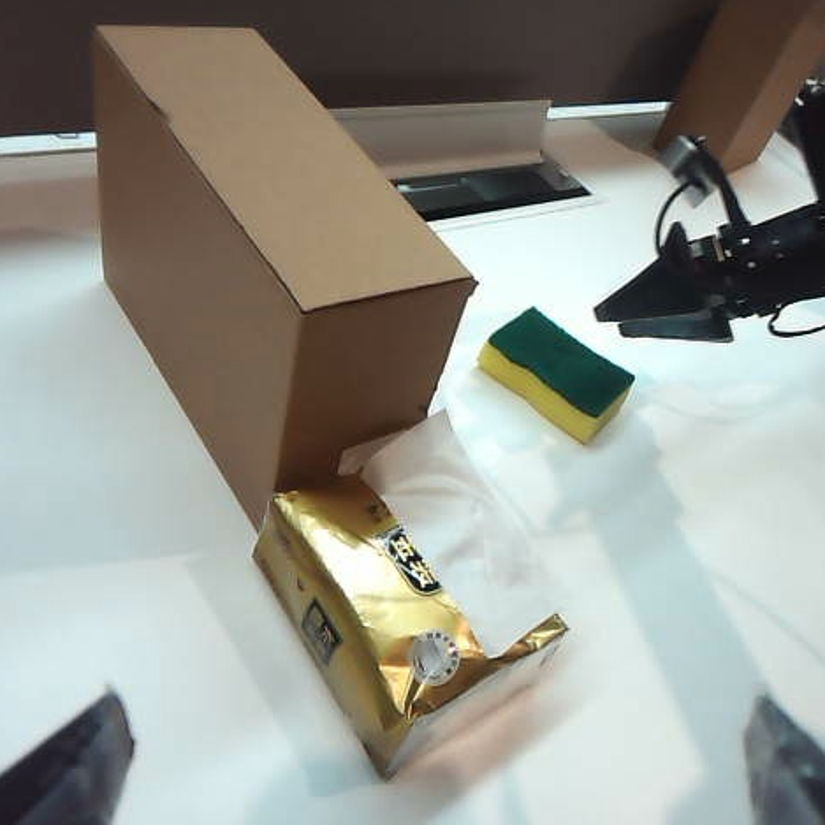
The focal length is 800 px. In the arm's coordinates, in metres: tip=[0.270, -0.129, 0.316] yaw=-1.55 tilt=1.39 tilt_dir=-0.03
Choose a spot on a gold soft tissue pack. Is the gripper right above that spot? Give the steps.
Gold soft tissue pack: at (396, 623)
Spot straight below the gripper: below the image
Gap right in the image ≈ 0.013 m
Gap up in the image ≈ 0.167 m
Image right, in the arm's axes = (cos(yaw), sin(yaw)) = (cos(-1.55), sin(-1.55)) = (0.021, -1.000)
Image up, in the arm's axes = (-sin(yaw), cos(yaw)) = (1.000, 0.021)
Move = gap right × image right + gap up × image up = 0.013 × (0.021, -1.000) + 0.167 × (1.000, 0.021) = (0.167, -0.009) m
Target = tip + move = (0.270, -0.129) + (0.167, -0.009) = (0.437, -0.138) m
Length of the move = √(0.167² + (-0.009)²) = 0.167 m
Lined up (within 0.02 m)? 0.167 ≥ 0.02, so no
